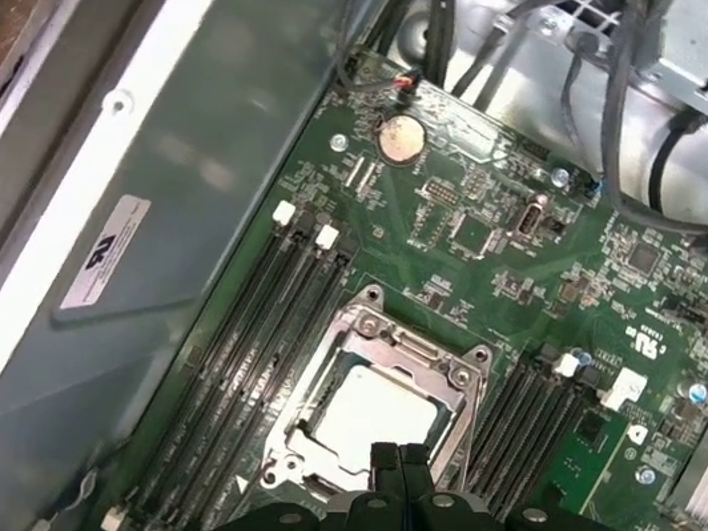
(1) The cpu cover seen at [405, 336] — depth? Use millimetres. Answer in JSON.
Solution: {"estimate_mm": 230}
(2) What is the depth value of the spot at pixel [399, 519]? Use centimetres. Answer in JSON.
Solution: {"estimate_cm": 10.4}
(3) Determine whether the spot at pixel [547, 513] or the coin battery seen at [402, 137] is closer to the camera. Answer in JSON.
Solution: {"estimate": "spot at pixel [547, 513]"}
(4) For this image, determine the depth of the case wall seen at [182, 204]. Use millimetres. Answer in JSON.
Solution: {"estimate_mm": 155}
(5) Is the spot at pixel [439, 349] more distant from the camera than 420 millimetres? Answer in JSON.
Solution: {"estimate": false}
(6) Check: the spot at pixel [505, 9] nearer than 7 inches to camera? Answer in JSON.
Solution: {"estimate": false}
